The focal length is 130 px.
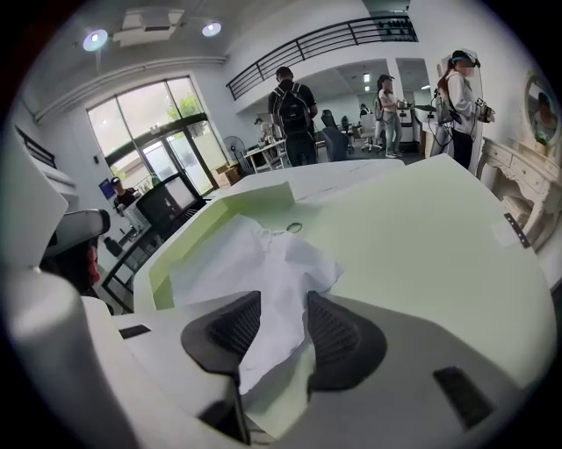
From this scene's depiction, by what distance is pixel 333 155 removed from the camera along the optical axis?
120.1cm

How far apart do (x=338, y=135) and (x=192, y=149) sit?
4858mm

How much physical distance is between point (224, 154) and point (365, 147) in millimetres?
5034

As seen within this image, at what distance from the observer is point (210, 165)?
4.393 meters

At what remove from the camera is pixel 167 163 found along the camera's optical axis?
10.501 feet

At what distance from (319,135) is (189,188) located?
12.052 ft

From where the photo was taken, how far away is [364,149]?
318.3cm

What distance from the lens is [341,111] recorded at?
5.568 meters

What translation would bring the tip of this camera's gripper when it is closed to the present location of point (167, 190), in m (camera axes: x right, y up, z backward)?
(-1.036, 0.379, -0.839)

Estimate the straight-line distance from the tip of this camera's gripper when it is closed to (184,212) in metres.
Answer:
1.304

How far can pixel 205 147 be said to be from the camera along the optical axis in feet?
13.493

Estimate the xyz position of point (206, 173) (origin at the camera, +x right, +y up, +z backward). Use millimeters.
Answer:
(-2860, 2002, -4340)

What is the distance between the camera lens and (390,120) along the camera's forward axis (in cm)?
191.4

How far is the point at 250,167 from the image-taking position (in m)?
4.969

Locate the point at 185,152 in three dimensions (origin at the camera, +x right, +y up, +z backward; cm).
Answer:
(-335.9, 256.8, -359.4)

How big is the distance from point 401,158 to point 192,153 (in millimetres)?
6150

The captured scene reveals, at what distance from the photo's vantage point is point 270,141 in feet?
7.913

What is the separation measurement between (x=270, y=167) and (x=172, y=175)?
1813mm

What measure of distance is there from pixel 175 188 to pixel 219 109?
17.310ft

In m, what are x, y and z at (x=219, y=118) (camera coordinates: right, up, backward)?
(-2.435, 4.123, -3.953)

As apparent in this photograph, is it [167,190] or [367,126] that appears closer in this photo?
[167,190]

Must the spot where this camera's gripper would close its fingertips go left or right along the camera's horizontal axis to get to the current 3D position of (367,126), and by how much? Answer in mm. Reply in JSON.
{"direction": "right", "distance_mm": 2208}
